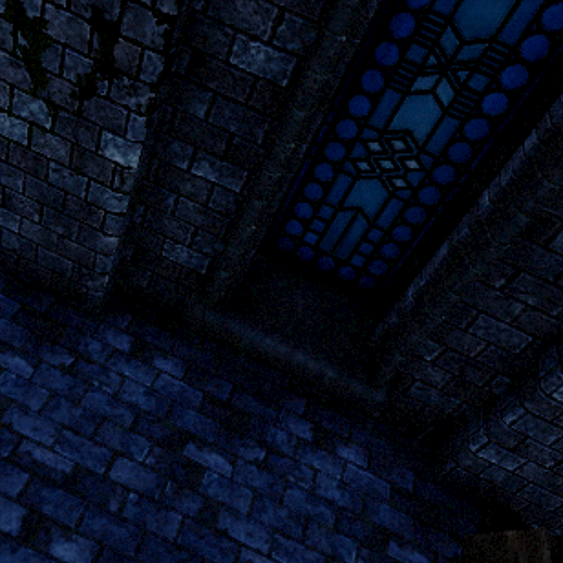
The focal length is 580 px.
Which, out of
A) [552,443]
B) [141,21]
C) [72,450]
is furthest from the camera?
[552,443]

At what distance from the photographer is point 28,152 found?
3.56 m

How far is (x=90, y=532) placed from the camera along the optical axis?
3.21 metres

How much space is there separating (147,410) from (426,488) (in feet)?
7.04

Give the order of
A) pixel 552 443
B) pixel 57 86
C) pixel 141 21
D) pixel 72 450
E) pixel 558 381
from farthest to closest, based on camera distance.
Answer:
pixel 552 443 → pixel 558 381 → pixel 72 450 → pixel 57 86 → pixel 141 21

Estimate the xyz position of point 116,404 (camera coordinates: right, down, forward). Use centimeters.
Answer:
(-114, 85, 386)

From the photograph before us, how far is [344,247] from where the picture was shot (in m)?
4.37

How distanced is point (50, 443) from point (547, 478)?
3.36 meters

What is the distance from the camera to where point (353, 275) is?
4497 millimetres

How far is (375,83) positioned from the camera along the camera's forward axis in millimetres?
3636

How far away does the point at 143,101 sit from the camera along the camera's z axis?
321 cm

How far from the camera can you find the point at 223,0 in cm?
308

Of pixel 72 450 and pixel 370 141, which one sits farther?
pixel 370 141

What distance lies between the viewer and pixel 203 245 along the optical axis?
4065mm

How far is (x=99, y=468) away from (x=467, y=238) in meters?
2.60

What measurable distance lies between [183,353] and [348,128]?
200 centimetres

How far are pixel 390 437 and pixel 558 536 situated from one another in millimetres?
1449

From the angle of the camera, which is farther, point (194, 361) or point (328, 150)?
point (194, 361)

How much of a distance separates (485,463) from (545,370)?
0.86 meters

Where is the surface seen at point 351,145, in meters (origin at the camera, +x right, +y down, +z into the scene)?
(0.43, -0.87, 3.90)

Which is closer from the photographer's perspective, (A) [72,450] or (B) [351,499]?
(A) [72,450]

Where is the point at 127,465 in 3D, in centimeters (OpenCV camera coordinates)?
(-99, 117, 359)

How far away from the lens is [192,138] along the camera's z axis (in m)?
3.59
